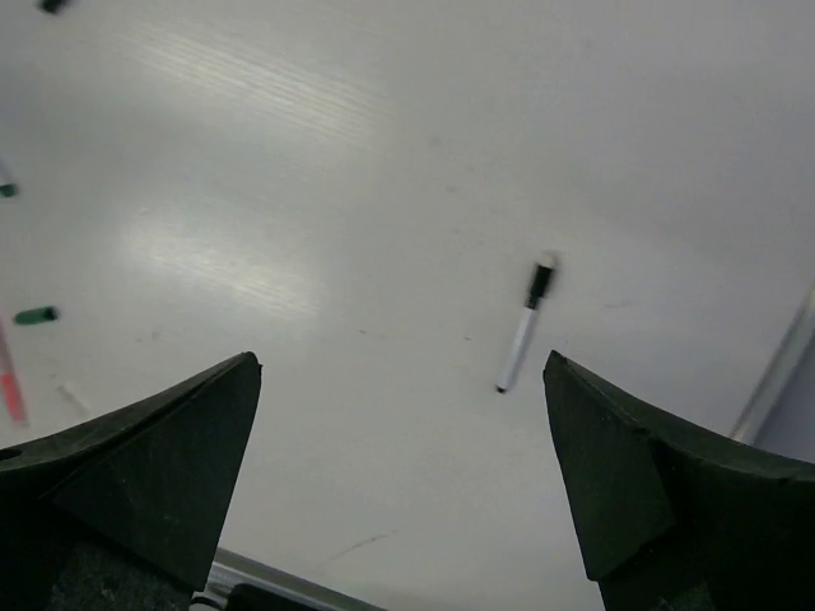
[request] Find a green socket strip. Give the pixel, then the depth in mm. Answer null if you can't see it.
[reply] null
[request] Locate a black cap and estimate the distance from the camera (mm). Answer null if you can't see it.
[reply] <541, 281>, 368 millimetres
